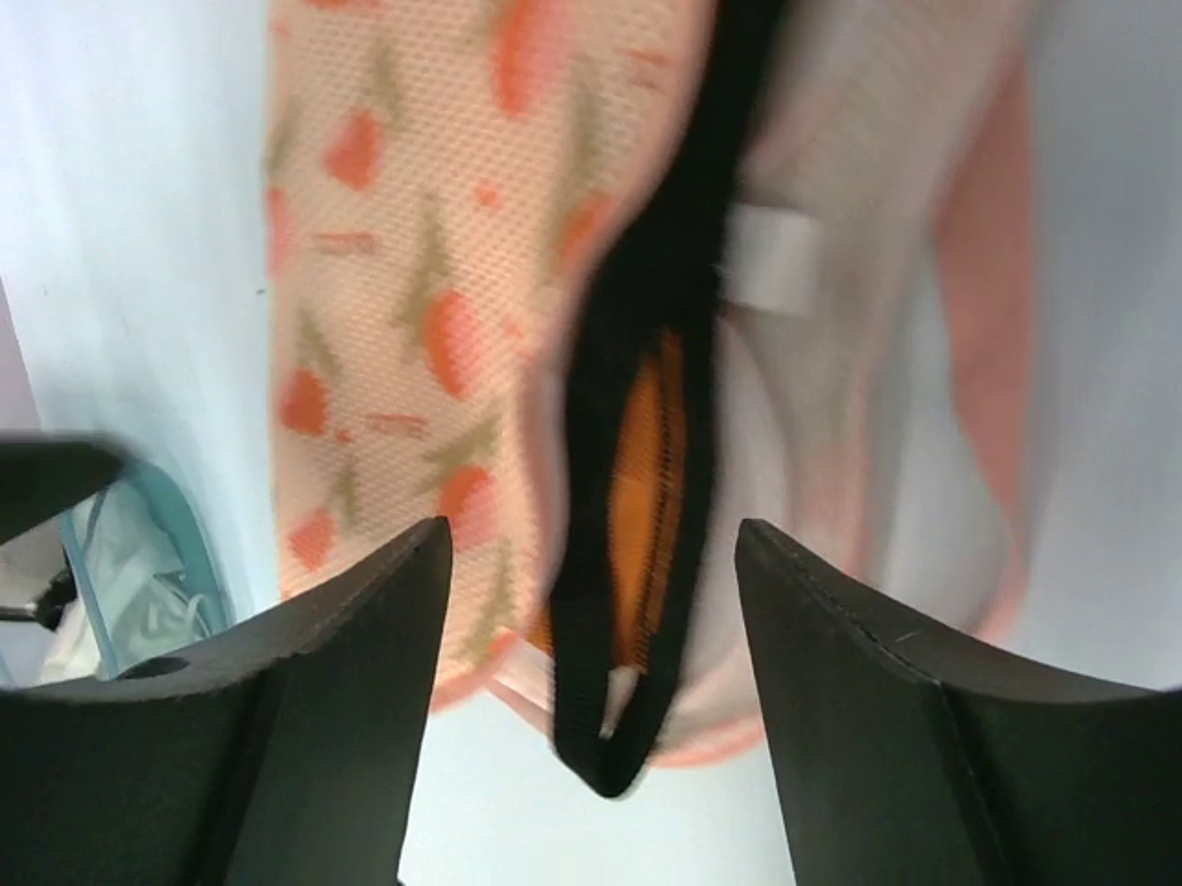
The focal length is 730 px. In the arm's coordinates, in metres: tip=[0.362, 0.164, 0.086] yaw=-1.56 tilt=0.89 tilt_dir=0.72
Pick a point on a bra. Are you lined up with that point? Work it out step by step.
Bra: pixel (651, 443)
Where the gripper would land if lowered straight down: (708, 477)
Gap right in the image ≈ -0.015 m
Gap up in the image ≈ 0.007 m
Image right, in the arm's axes = (cos(yaw), sin(yaw)) = (cos(-1.56), sin(-1.56)) = (0.011, -1.000)
Image up, in the arm's axes = (-sin(yaw), cos(yaw)) = (1.000, 0.011)
Move = gap right * image right + gap up * image up = -0.015 * (0.011, -1.000) + 0.007 * (1.000, 0.011) = (0.007, 0.015) m
New position = tip + move = (0.362, 0.164) + (0.007, 0.015) = (0.369, 0.179) m
Length of the move = sqrt(0.007^2 + 0.015^2) = 0.017 m
Lined up (within 0.02 m)? 0.017 < 0.02, so yes
